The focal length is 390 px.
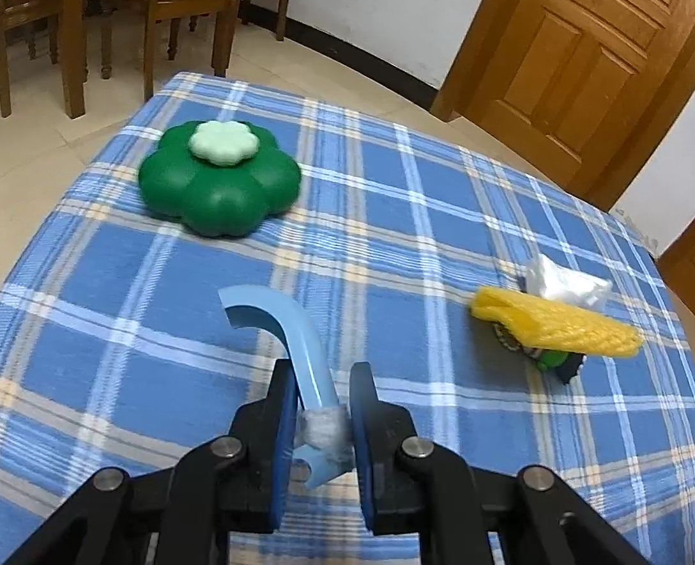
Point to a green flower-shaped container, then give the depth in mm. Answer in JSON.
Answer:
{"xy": [221, 185], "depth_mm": 191}

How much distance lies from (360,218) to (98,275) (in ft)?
0.521

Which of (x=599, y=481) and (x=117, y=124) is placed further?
(x=117, y=124)

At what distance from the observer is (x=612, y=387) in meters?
0.225

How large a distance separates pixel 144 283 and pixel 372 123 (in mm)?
249

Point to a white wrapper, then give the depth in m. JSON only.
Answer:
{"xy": [566, 285], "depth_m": 0.234}

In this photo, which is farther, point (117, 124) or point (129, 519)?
point (117, 124)

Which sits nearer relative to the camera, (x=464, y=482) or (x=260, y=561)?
(x=464, y=482)

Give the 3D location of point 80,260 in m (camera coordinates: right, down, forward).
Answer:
(-0.134, -0.010, 0.165)

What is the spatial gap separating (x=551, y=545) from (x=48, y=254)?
0.227m

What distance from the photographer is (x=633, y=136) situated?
1.332 metres

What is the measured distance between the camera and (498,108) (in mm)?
1753

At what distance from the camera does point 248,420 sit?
8.9 cm

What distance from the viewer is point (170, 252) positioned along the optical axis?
18.7cm

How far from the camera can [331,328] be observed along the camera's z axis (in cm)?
19.0

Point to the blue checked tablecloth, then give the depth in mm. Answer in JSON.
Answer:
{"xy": [397, 245], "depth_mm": 241}

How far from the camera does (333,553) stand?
0.126 m

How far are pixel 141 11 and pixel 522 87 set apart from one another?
66.29 inches

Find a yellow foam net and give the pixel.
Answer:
(556, 323)

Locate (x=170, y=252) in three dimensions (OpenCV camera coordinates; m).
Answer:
(-0.091, -0.015, 0.187)

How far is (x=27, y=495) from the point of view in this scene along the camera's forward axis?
96mm
